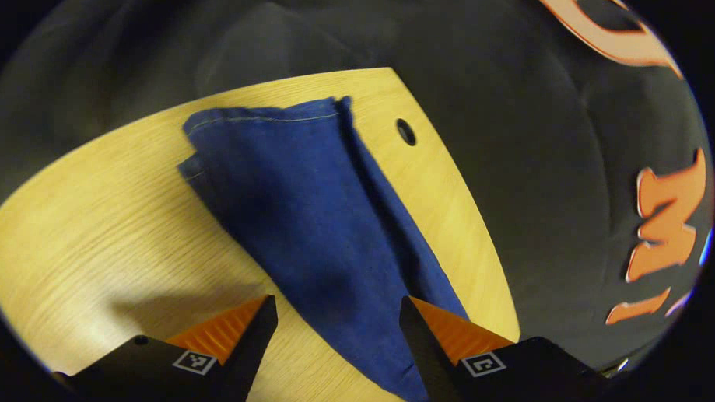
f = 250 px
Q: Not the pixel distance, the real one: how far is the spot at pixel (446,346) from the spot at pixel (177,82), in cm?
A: Around 73.6 cm, point to point.
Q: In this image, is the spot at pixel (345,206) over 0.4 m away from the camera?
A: No.
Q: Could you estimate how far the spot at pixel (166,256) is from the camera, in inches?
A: About 4.5 in from the camera.
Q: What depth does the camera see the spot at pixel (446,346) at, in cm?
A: 8.6 cm.
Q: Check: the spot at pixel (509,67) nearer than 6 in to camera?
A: No.
